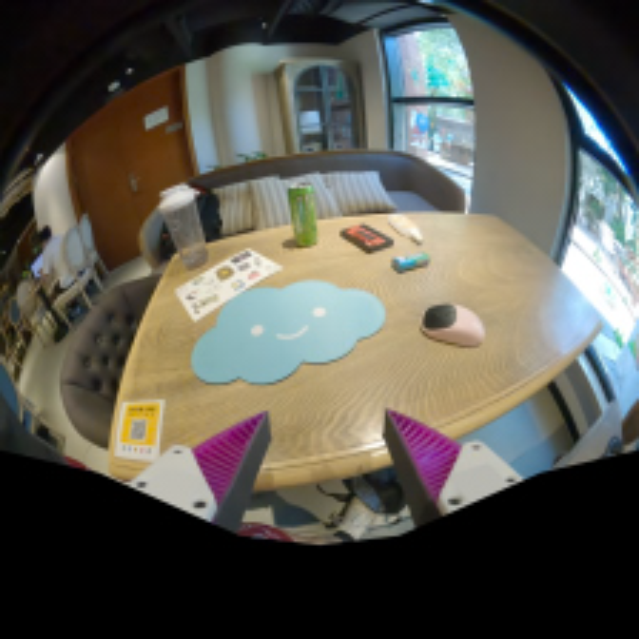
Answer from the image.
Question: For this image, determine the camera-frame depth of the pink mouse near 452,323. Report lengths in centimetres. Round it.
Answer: 33 centimetres or so.

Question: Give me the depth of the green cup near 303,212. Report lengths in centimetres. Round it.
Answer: Roughly 52 centimetres from the viewpoint.

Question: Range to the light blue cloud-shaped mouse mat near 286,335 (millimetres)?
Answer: I'd say 383 millimetres.

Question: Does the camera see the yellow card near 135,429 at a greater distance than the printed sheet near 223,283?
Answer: no

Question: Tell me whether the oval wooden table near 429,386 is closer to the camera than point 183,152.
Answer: yes

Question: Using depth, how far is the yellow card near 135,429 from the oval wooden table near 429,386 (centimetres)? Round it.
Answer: Estimated: 43 centimetres.

